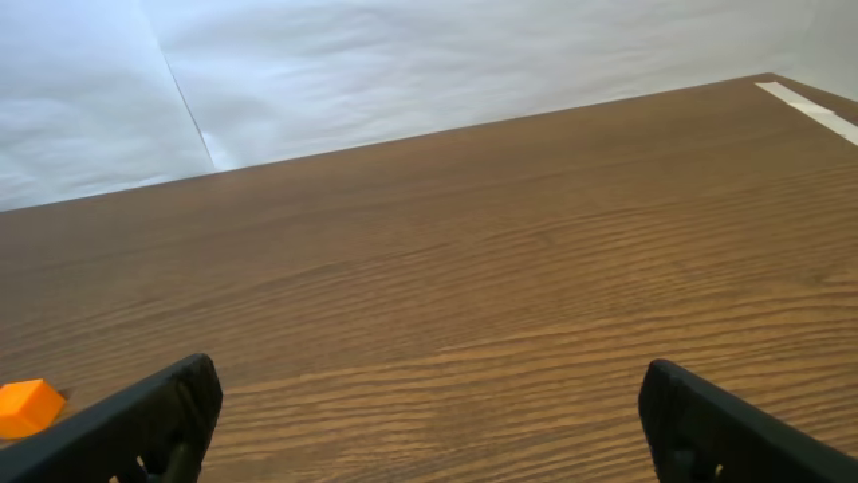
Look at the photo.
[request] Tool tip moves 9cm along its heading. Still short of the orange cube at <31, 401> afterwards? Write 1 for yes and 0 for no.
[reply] 1
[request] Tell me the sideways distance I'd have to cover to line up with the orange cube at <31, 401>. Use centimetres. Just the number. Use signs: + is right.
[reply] -26.8
